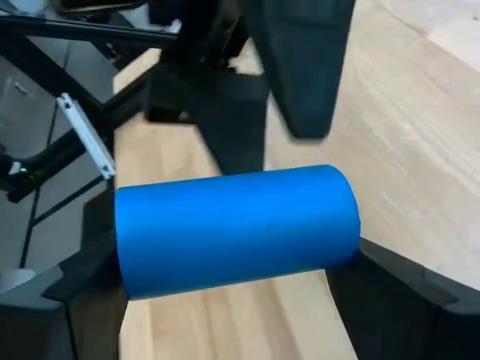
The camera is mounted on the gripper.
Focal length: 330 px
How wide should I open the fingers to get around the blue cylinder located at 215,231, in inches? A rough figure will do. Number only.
1
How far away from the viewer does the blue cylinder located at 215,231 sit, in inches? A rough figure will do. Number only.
3
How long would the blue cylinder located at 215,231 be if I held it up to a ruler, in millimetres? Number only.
63
